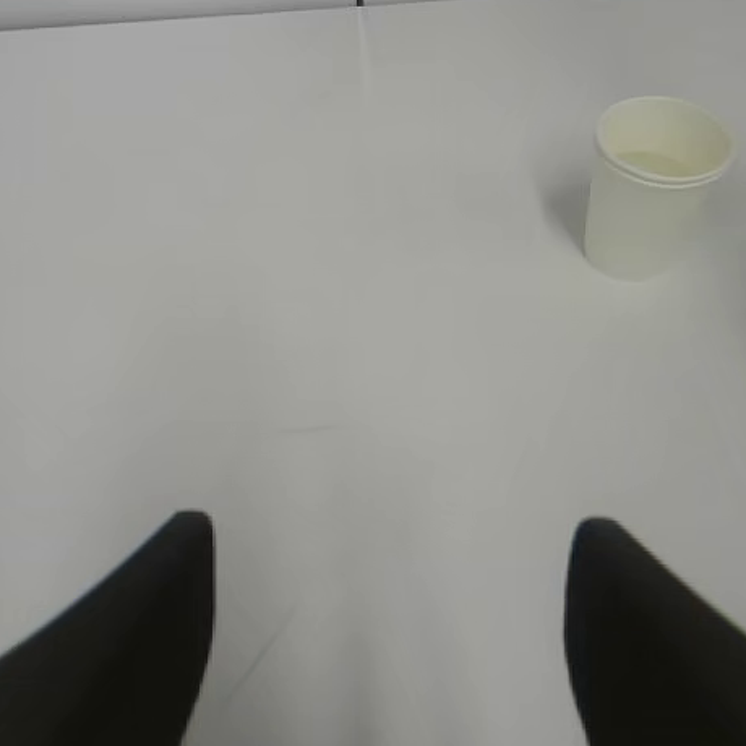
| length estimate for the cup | 9.9 cm |
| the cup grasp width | 5.8 cm |
